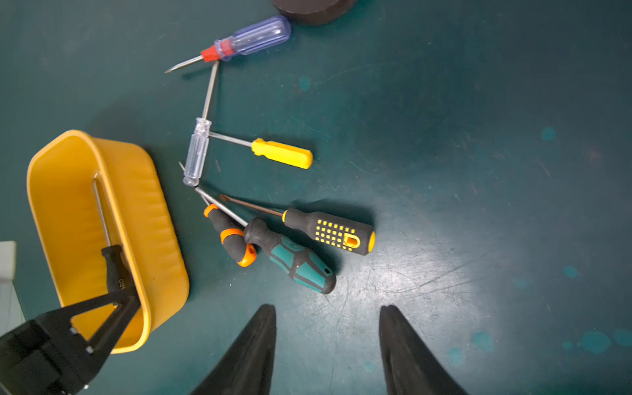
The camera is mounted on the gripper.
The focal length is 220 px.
Q: Which has fewer pixel columns between it and the image's right edge: the black-handled screwdriver at pixel x=117, y=275 or the teal-handled screwdriver at pixel x=295, y=258?
A: the teal-handled screwdriver
Q: Counting sideways only, which of the black-handled screwdriver at pixel x=117, y=275 or the teal-handled screwdriver at pixel x=295, y=258 sits farther from the right side of the frame?
A: the black-handled screwdriver
